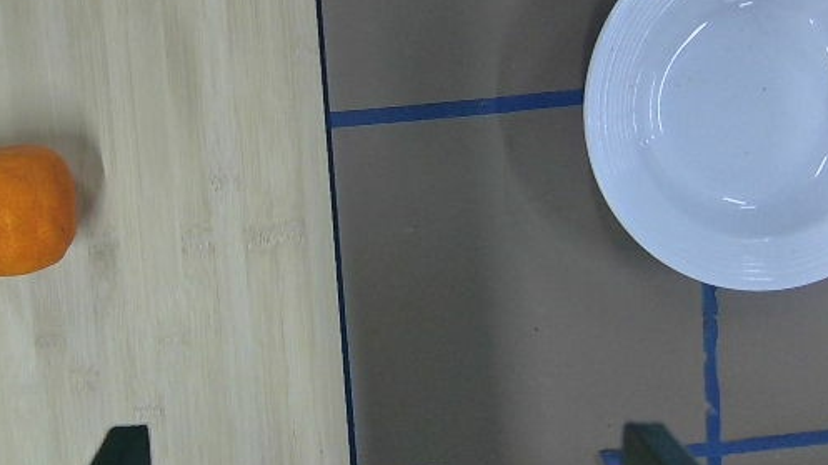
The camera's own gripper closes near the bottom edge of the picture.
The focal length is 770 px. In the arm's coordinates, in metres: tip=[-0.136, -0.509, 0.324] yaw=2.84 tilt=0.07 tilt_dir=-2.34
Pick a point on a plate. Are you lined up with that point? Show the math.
Plate: pixel (717, 99)
Going straight down, the gripper lands at: (328, 234)
Offset right in the picture ≈ 0.245 m
Offset up in the picture ≈ 0.078 m
Picture right, in the arm's axes = (cos(yaw), sin(yaw)) = (cos(2.84), sin(2.84)) = (-0.955, 0.297)
Picture up, in the arm's axes = (-sin(yaw), cos(yaw)) = (-0.297, -0.955)
Move = offset right × picture right + offset up × picture up = 0.245 × (-0.955, 0.297) + 0.078 × (-0.297, -0.955) = (-0.257, -0.002) m
Goal = tip + move = (-0.136, -0.509) + (-0.257, -0.002) = (-0.393, -0.511) m
Distance to move = √((-0.257)² + (-0.002)²) = 0.257 m
Lined up (within 0.02 m)? 0.257 ≥ 0.02, so no
